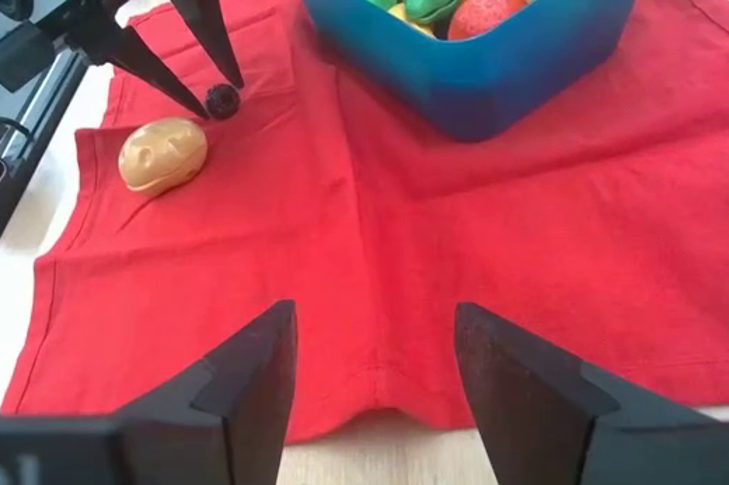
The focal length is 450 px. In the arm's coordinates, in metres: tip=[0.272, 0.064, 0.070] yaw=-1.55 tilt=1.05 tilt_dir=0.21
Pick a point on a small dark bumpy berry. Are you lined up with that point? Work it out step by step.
Small dark bumpy berry: pixel (223, 98)
Going straight down, the gripper lands at: (431, 420)
Offset right in the picture ~ -0.113 m
Offset up in the picture ~ 0.221 m
Picture right, in the arm's axes = (cos(yaw), sin(yaw)) = (cos(-1.55), sin(-1.55)) = (0.021, -1.000)
Picture up, in the arm's axes = (-sin(yaw), cos(yaw)) = (1.000, 0.021)
Move = offset right * picture right + offset up * picture up = -0.113 * (0.021, -1.000) + 0.221 * (1.000, 0.021) = (0.219, 0.118) m
New position = tip + move = (0.272, 0.064) + (0.219, 0.118) = (0.491, 0.182) m
Distance to move = sqrt(0.219**2 + 0.118**2) = 0.249 m
Lined up (within 0.02 m)? 0.249 >= 0.02, so no
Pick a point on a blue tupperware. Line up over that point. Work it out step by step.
Blue tupperware: pixel (475, 82)
Going straight down, the gripper lands at: (431, 420)
Offset right in the picture ~ 0.043 m
Offset up in the picture ~ 0.130 m
Picture right, in the arm's axes = (cos(yaw), sin(yaw)) = (cos(-1.55), sin(-1.55)) = (0.021, -1.000)
Picture up, in the arm's axes = (-sin(yaw), cos(yaw)) = (1.000, 0.021)
Move = offset right * picture right + offset up * picture up = 0.043 * (0.021, -1.000) + 0.130 * (1.000, 0.021) = (0.131, -0.040) m
New position = tip + move = (0.272, 0.064) + (0.131, -0.040) = (0.403, 0.024) m
Distance to move = sqrt(0.131**2 + (-0.040)**2) = 0.137 m
Lined up to begin with (within 0.02 m)? 0.137 >= 0.02, so no
